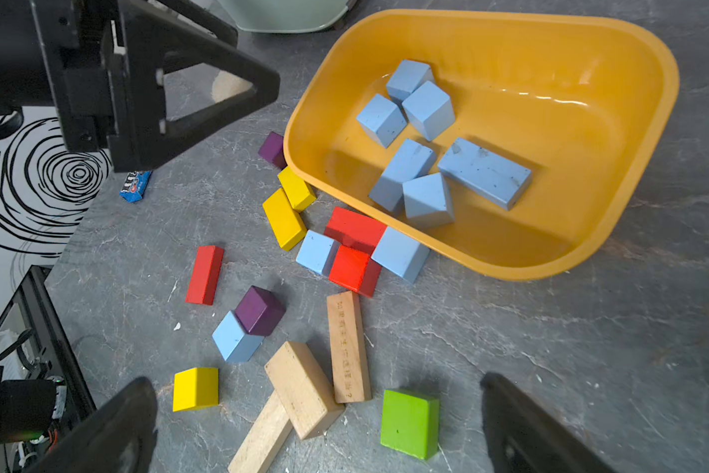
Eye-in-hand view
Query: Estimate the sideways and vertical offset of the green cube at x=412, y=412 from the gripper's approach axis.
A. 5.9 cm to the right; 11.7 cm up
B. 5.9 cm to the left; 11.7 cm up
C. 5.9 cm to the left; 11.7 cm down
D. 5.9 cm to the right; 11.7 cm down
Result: D.
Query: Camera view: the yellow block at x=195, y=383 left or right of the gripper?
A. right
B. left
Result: B.
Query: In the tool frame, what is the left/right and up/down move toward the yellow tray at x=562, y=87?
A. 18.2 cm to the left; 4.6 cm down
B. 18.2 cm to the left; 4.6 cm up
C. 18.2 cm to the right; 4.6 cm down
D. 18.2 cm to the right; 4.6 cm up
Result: D.
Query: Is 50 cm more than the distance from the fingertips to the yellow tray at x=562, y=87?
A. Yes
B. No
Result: A.
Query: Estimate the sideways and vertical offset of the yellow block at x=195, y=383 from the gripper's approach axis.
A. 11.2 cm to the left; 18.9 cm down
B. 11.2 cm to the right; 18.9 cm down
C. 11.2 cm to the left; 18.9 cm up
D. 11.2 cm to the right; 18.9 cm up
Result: A.
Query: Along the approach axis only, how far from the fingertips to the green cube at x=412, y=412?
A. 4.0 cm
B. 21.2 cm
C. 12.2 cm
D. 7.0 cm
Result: D.
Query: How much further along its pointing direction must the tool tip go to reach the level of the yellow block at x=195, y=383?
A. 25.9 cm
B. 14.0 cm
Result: B.
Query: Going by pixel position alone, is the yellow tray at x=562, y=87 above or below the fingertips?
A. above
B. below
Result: A.
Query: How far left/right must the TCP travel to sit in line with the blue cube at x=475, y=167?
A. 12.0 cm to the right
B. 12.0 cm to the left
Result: A.
